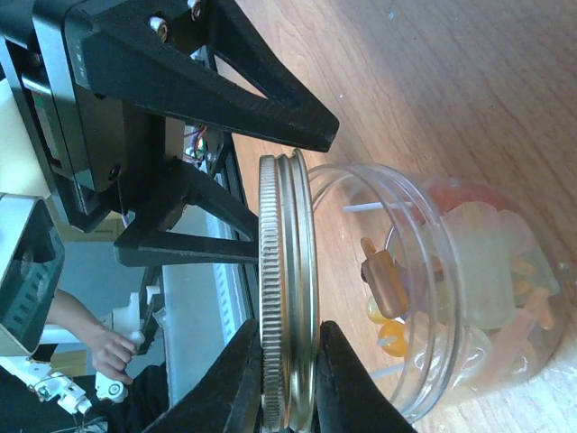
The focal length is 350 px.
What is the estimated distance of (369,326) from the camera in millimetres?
185

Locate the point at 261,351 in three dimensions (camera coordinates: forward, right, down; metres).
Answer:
(0.077, -0.006, 0.030)

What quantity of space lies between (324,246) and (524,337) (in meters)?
0.127

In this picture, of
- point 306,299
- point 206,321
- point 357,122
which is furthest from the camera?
point 206,321

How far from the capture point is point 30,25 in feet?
0.320

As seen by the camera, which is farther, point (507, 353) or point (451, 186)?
point (451, 186)

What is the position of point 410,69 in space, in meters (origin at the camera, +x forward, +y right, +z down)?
(0.162, 0.056, -0.067)

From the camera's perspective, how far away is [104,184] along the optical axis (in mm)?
142

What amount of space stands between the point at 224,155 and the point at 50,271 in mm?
282

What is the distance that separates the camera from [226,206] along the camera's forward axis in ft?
0.614

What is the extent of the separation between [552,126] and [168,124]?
15.3 centimetres

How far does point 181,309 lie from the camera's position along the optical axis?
0.597 metres

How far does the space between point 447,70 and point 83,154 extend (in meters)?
0.145

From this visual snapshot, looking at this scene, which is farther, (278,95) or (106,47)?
(278,95)

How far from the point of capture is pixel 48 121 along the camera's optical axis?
11.7 cm

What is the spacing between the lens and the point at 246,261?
174 millimetres

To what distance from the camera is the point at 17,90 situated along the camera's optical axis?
0.365 ft

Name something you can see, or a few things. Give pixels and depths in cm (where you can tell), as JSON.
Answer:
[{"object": "clear plastic jar", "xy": [424, 383]}, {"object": "tiny orange-brown candies", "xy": [386, 281], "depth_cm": 13.0}, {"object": "round gold-coloured metal lid", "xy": [287, 225], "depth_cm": 8.2}]
